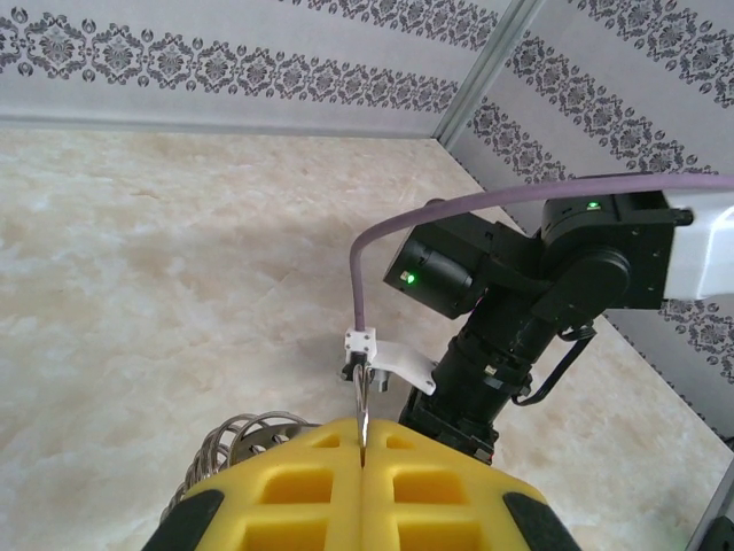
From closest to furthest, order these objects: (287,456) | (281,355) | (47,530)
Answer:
(287,456), (47,530), (281,355)

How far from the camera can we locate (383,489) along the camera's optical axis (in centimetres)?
6.5

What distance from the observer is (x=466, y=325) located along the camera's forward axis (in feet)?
1.040

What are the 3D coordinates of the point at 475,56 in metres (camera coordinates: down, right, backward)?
(-0.424, 0.221, -0.854)

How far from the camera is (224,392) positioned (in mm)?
379

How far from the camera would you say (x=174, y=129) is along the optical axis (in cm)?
60.2

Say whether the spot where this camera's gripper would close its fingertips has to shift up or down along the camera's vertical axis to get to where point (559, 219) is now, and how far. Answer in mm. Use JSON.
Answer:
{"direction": "up", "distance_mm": 68}

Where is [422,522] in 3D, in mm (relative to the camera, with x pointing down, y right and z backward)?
(32, 8, -59)

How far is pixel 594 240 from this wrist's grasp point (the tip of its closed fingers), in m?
0.202

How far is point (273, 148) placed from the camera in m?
0.651

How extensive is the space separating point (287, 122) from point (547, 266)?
57.2 centimetres

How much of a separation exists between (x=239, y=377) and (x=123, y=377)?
9.1 cm

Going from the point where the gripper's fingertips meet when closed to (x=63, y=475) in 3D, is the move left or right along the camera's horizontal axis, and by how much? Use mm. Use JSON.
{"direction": "left", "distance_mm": 196}

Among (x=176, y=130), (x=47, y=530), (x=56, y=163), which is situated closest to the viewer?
(x=47, y=530)

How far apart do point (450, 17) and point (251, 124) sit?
37.9 centimetres

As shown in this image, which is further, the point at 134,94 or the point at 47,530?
the point at 134,94

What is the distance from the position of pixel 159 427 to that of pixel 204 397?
0.135 ft

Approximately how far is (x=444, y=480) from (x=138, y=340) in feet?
1.199

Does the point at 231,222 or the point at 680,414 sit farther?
the point at 680,414

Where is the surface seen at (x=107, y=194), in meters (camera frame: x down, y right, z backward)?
(-0.088, -0.263, -0.468)

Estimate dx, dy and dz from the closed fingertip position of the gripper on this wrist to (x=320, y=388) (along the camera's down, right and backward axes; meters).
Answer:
(0.067, -0.037, -0.326)

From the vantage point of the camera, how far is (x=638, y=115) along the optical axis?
2.298 ft

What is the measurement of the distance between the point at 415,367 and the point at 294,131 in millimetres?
531

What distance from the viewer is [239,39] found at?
1.917ft

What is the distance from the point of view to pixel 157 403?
35.0cm

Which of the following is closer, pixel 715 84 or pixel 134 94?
pixel 134 94

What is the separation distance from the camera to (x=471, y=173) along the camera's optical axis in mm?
951
